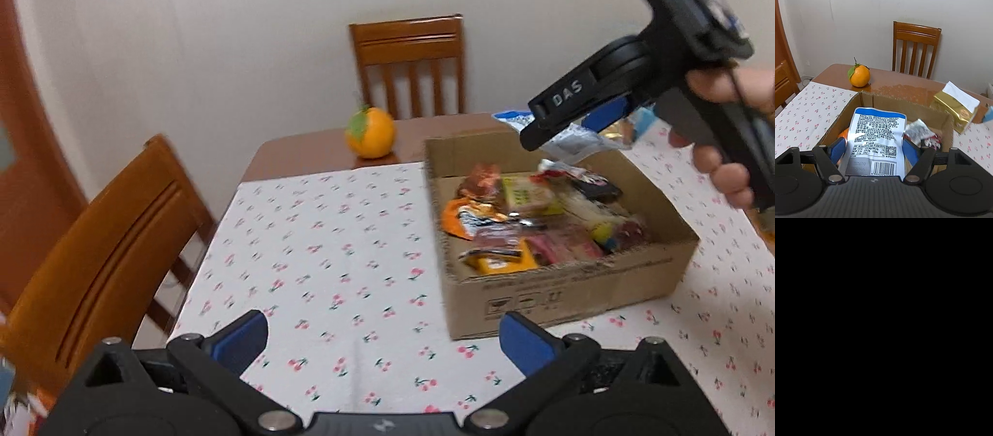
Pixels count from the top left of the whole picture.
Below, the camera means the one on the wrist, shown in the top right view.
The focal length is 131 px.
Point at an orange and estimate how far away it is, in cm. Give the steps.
Pixel: (859, 76)
Edge pixels: (849, 69), (870, 79)
Span in the image = sqrt((870 - 849)**2 + (79 - 69)**2) = 23 px
Actual span ~ 8.3 cm
Distance = focal length * actual span / span in the image = 131 * 8.3 / 23 = 47.3 cm
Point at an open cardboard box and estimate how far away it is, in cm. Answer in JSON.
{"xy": [930, 110], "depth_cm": 30.4}
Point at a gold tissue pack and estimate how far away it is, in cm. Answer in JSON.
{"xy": [955, 105], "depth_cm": 31.8}
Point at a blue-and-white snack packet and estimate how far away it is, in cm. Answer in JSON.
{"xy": [877, 141], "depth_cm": 13.9}
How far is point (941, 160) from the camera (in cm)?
8.1
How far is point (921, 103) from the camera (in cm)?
41.8
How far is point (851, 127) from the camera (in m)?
0.154
